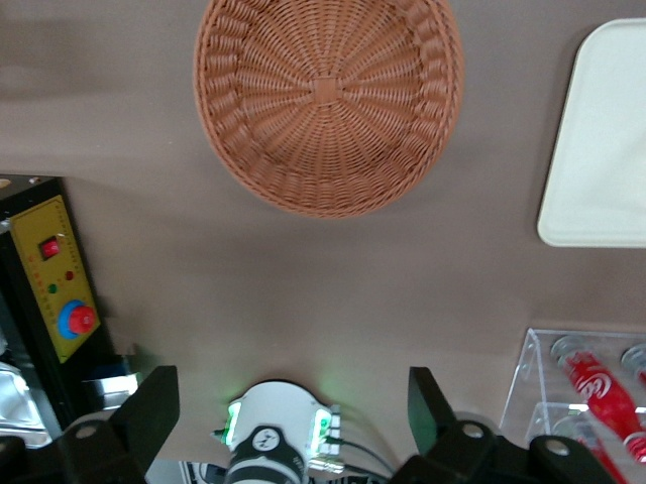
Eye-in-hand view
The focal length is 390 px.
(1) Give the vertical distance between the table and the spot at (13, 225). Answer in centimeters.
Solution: 10.8 cm
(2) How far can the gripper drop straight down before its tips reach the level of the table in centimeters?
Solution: 38.7 cm
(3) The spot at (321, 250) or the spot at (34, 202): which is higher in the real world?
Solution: the spot at (34, 202)
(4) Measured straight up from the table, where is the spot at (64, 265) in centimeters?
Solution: 5.5 cm
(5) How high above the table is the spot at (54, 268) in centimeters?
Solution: 7.4 cm
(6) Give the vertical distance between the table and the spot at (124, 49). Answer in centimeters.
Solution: 0.0 cm
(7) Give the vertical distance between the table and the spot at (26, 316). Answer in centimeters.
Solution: 13.1 cm
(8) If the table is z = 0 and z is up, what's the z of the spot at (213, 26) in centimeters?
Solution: 5.2 cm
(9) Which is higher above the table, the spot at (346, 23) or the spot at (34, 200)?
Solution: the spot at (34, 200)
